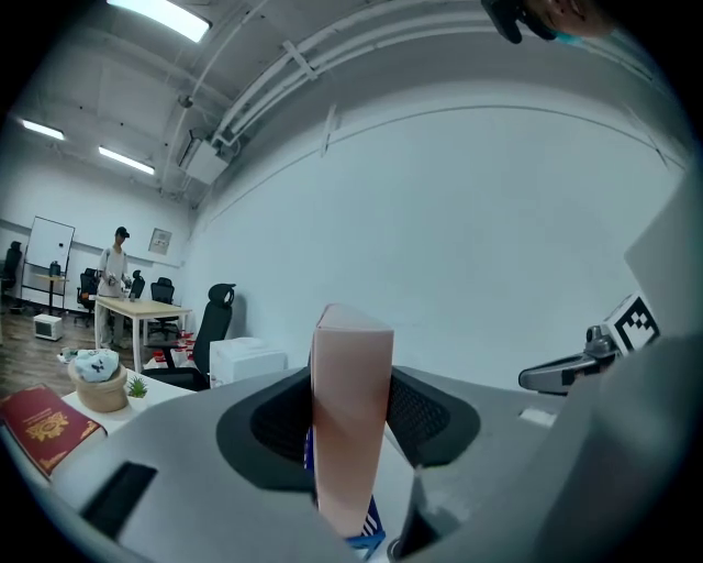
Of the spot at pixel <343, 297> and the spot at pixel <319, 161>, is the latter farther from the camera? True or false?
true
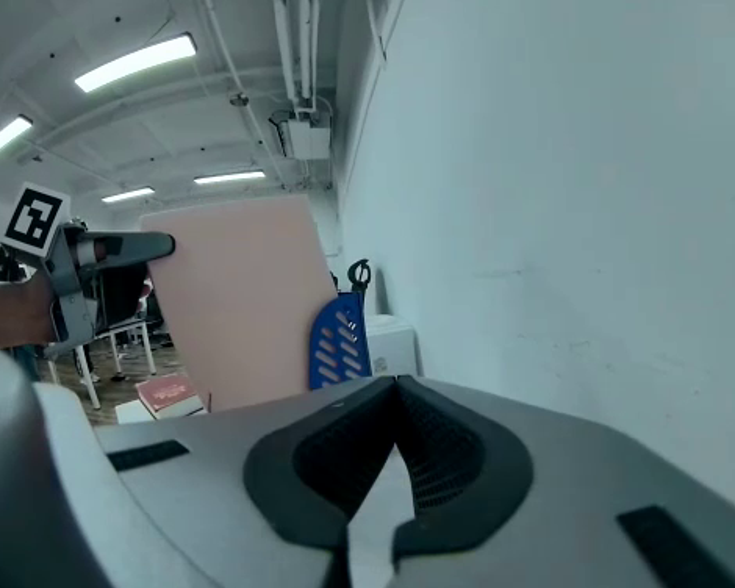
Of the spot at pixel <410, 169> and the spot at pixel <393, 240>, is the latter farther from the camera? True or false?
true
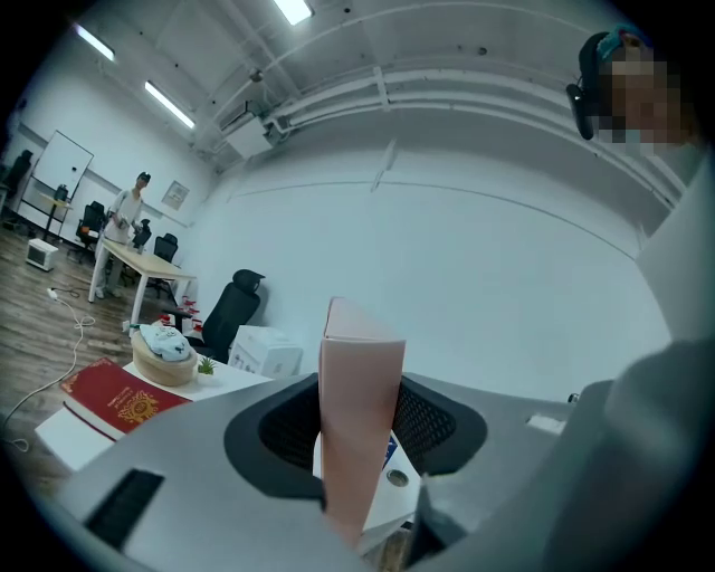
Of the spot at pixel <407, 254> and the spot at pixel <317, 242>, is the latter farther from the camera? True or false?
true
